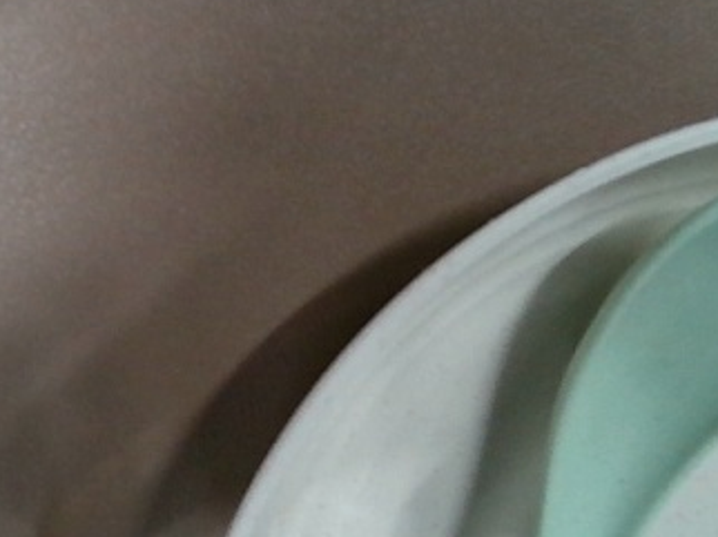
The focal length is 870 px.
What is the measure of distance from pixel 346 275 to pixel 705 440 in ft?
0.22

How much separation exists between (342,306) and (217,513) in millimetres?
44

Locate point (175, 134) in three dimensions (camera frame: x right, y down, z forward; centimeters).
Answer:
(-2.9, -2.1, 13.3)

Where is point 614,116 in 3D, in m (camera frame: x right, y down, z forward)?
(0.042, -0.025, 0.149)

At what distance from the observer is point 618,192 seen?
143mm

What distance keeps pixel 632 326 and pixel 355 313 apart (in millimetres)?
44

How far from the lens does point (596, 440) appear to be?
14.8 cm

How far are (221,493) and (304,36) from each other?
79 mm

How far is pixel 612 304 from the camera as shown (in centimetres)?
14.1

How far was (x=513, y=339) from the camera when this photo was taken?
0.15 metres

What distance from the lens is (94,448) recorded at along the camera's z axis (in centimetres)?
14.3

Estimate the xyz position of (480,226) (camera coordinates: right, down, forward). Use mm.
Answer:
(20, -7, 149)

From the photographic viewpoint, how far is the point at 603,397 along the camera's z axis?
0.15 m

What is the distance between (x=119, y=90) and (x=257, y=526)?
0.246 ft

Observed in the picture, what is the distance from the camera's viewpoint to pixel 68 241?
0.437 feet

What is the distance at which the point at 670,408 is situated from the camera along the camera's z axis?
0.483 feet

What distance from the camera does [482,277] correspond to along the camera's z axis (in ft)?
0.47
